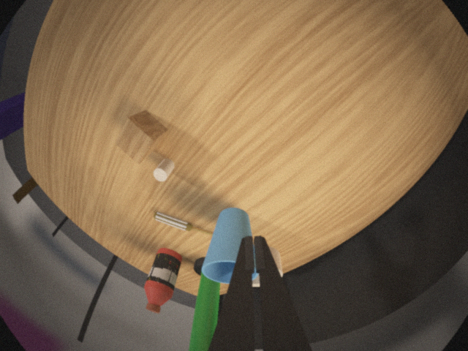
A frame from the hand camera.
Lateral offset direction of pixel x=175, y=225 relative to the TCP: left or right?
left
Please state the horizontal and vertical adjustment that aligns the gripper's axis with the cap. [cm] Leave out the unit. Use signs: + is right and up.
[-10.6, 1.2]
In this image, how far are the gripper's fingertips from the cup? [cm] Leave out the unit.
7.6
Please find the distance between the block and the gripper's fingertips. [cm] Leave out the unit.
15.5
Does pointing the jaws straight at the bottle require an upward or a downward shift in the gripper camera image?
down
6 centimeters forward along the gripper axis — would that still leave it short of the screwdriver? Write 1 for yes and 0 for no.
1
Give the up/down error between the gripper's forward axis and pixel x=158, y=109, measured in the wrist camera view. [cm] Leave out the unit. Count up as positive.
8.5
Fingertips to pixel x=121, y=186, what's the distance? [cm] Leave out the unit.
25.6
